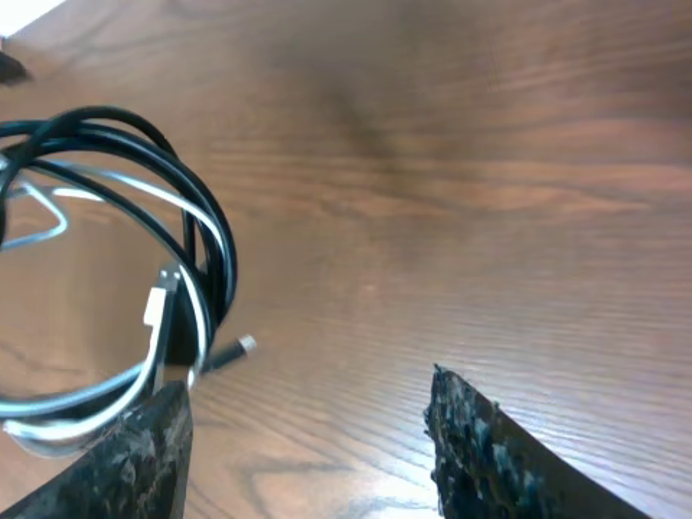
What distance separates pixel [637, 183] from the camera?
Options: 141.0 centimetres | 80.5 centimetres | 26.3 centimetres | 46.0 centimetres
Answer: 26.3 centimetres
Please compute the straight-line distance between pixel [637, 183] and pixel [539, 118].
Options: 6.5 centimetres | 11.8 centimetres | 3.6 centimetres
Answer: 6.5 centimetres
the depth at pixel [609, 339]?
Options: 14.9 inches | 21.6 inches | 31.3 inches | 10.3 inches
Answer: 10.3 inches
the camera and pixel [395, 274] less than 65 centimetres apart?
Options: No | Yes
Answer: Yes
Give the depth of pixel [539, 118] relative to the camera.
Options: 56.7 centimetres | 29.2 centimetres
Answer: 29.2 centimetres
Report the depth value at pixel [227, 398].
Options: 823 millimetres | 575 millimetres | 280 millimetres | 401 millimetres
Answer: 401 millimetres
